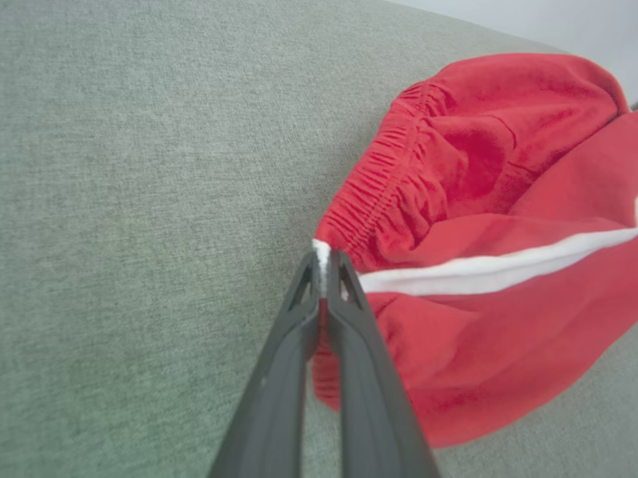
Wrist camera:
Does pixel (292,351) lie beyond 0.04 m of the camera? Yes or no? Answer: yes
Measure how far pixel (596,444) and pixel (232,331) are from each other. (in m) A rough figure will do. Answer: 0.23 m
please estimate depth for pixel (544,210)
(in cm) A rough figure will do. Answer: 17 cm
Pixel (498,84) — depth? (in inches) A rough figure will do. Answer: 8 in
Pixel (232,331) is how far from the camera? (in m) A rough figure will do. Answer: 0.12 m
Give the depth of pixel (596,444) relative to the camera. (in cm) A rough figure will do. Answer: 18 cm
